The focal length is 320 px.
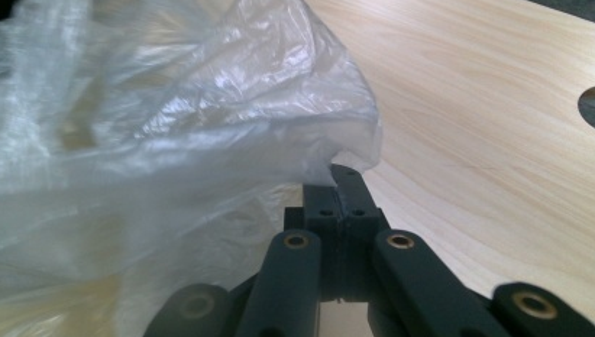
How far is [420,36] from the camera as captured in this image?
0.32m

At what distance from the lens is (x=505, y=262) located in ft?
0.74

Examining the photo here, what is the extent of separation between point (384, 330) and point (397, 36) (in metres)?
0.32

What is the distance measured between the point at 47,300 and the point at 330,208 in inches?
8.71

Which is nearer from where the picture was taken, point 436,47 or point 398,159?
point 398,159

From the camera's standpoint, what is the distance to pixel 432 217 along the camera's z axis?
247mm

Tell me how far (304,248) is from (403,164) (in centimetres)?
22.0

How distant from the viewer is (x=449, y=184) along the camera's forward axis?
25.6cm

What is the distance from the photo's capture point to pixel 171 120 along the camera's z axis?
0.20 metres

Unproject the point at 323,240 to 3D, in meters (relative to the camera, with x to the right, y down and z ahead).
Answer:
(0.007, 0.019, 0.082)

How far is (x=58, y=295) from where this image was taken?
0.673ft

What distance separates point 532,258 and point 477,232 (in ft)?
0.13

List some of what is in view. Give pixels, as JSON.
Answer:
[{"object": "bag", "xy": [161, 142]}]

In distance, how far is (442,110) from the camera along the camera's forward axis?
0.930 feet

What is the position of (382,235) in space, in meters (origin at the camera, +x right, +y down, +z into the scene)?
(0.020, 0.016, 0.075)

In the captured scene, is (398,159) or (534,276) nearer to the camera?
(534,276)

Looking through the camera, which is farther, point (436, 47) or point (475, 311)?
point (436, 47)

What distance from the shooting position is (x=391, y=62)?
31.3 cm
